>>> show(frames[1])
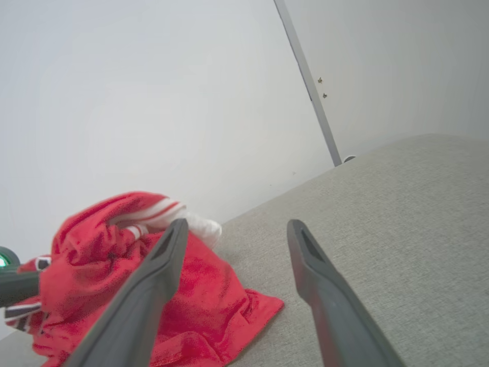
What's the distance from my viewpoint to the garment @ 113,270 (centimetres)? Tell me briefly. About 17.6 cm from the camera.
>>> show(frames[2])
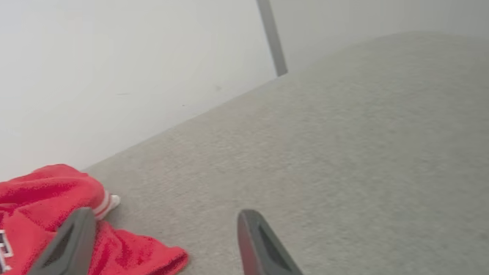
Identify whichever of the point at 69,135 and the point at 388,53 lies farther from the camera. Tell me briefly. Farther: the point at 69,135
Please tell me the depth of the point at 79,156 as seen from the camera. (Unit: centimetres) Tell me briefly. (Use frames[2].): Depth: 58.3 cm.
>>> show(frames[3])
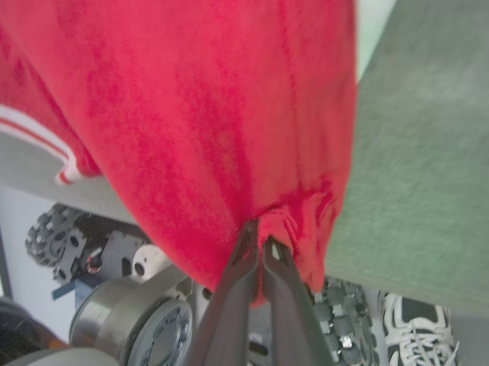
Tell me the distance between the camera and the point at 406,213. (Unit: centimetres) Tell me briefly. 10.1 cm.
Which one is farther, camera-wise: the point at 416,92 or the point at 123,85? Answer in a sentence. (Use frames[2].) The point at 123,85 is deeper.
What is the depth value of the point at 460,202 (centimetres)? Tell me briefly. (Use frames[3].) 9.0 cm, roughly.
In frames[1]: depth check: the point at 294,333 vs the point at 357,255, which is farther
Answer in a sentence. The point at 357,255 is the more distant one.
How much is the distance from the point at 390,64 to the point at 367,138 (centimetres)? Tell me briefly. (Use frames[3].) Around 2.6 cm.
